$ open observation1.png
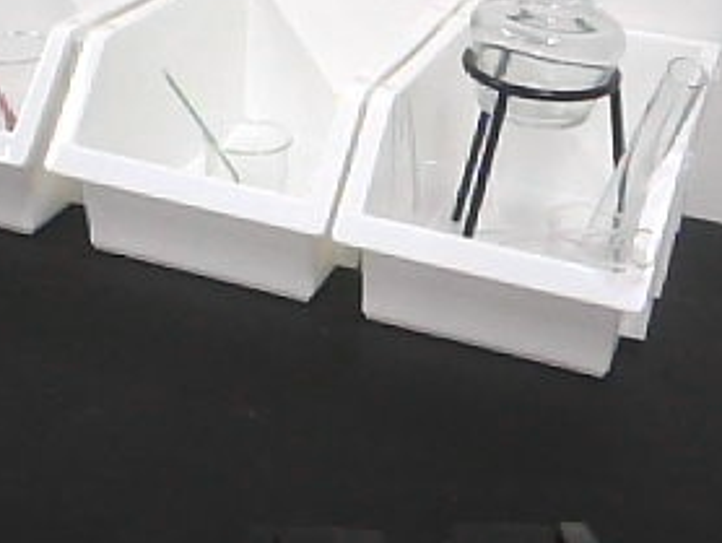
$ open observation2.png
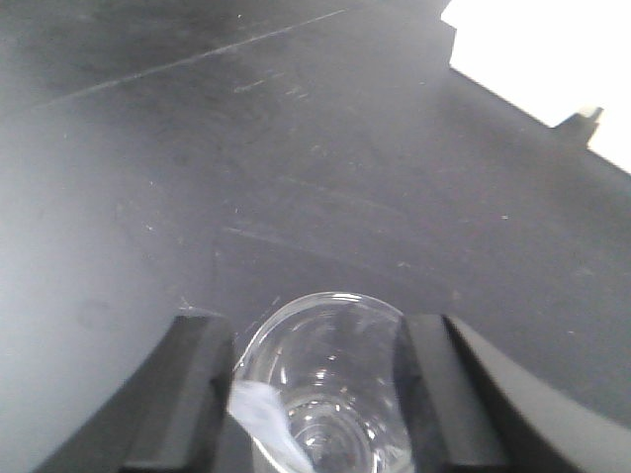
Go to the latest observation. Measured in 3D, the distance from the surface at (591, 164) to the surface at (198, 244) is 0.335 m.
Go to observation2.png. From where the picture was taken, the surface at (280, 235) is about 0.340 m away.
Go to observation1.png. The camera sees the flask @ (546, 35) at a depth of 0.612 m.
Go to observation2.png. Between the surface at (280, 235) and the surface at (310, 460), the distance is 0.157 m.
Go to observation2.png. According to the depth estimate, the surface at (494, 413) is 0.092 m from the camera.
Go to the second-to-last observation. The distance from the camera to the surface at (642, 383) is 0.621 m.
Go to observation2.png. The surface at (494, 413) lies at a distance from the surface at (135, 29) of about 0.507 m.
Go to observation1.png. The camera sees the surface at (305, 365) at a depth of 0.613 m.
